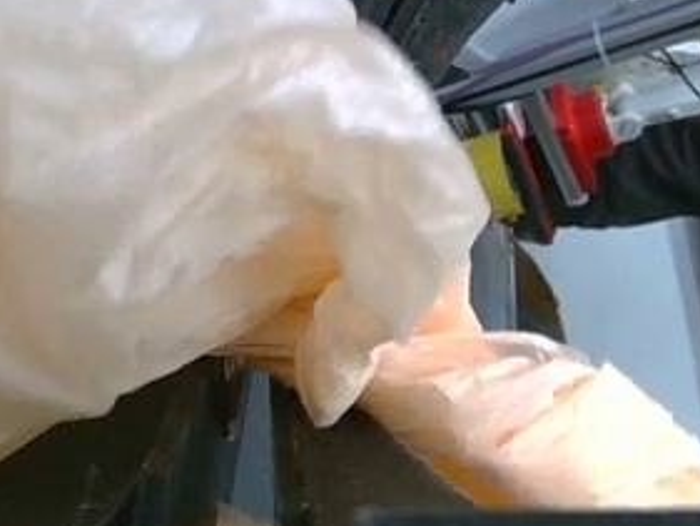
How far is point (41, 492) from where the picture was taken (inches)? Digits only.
3.1
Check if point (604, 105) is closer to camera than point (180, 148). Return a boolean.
false
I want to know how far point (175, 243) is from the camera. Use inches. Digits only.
3.6
